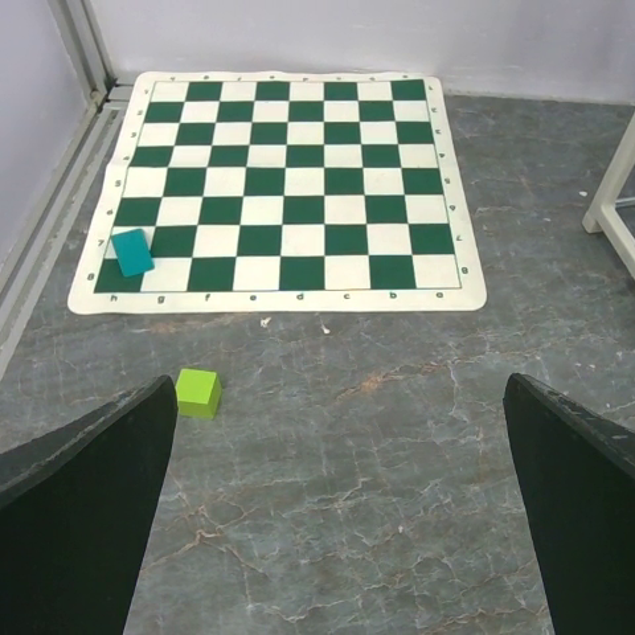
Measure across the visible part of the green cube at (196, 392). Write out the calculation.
Physical size ≈ 3.2 cm
Edge pixels: (194, 417), (199, 371)
Size in the image = sqrt((199 - 194)^2 + (417 - 371)^2) = 46 px
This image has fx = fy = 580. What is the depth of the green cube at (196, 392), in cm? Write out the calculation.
Depth = focal length * physical size / size in the image = 580 * 3.2 / 46 = 40.3 cm
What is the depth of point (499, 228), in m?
0.51
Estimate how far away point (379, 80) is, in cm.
63.6
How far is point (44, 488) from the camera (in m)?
0.08
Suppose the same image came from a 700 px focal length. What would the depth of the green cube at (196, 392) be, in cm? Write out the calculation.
Depth = focal length * physical size / size in the image = 700 * 3.2 / 46 = 48.7 cm
